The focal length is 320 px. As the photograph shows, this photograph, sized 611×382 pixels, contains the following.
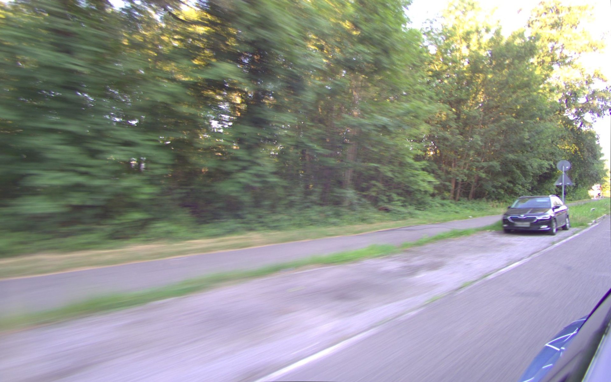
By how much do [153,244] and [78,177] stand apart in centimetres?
216

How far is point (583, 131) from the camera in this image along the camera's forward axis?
3259 cm

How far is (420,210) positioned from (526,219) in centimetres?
585

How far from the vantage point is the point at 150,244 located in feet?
25.6

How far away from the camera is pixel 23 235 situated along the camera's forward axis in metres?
6.60

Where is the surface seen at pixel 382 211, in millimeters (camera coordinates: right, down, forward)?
(4093, 1176, 16045)

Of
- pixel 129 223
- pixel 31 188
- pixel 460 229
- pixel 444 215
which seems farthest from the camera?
pixel 444 215

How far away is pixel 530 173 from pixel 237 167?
31100mm

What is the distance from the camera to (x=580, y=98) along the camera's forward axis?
29.0 m

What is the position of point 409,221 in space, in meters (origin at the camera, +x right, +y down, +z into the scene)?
(4.81, 1.46, 14.05)

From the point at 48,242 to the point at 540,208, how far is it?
15189mm

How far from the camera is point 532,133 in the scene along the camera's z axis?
22.4 m

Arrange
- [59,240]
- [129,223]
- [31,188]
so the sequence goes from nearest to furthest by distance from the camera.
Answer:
[59,240]
[31,188]
[129,223]

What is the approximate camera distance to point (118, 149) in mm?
7051

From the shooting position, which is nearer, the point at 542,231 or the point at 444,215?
the point at 542,231

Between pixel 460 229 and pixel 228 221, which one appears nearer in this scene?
pixel 228 221

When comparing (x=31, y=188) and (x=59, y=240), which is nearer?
(x=59, y=240)

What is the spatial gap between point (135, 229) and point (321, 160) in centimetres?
712

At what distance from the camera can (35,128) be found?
21.8 ft

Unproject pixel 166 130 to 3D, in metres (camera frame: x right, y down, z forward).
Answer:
(-3.47, -1.41, 8.11)

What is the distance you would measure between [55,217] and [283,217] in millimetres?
6276

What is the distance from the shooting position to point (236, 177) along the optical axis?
963 centimetres

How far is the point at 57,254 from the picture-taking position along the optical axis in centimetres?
654
